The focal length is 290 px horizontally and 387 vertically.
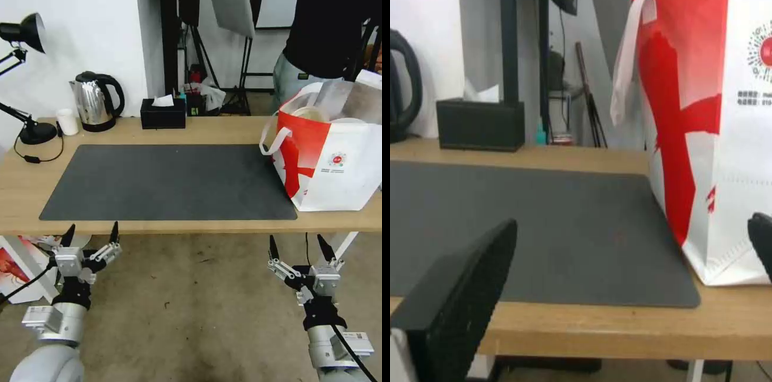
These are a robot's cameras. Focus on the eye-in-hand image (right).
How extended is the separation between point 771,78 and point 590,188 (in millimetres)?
364

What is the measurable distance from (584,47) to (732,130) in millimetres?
2733

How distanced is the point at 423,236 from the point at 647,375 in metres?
1.150

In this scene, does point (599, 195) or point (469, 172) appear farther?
point (469, 172)

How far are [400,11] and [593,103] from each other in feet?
6.802

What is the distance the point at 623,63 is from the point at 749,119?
15.1 centimetres

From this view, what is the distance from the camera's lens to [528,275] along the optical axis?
0.326m

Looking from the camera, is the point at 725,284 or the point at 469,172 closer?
the point at 725,284

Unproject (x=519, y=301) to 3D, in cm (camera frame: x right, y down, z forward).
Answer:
(-5.9, 8.2, 29.0)

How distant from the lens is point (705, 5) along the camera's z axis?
0.271m

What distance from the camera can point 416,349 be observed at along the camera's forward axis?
0.072 metres

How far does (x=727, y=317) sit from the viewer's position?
26.6 cm

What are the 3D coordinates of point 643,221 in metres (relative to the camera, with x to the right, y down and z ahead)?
(0.100, 0.036, 0.452)

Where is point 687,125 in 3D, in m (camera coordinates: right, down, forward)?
(0.115, -0.053, 0.302)

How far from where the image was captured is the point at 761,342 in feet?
0.812

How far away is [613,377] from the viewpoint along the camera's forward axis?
124.9 cm

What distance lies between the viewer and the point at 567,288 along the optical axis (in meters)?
0.307

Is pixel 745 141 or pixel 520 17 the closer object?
pixel 745 141

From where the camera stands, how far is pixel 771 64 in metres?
0.258

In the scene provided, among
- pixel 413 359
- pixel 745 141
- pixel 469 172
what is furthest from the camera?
pixel 469 172

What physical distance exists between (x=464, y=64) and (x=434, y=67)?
8.4 cm

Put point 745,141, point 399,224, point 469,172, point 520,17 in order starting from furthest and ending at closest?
point 520,17 > point 469,172 > point 399,224 > point 745,141

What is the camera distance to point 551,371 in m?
1.276
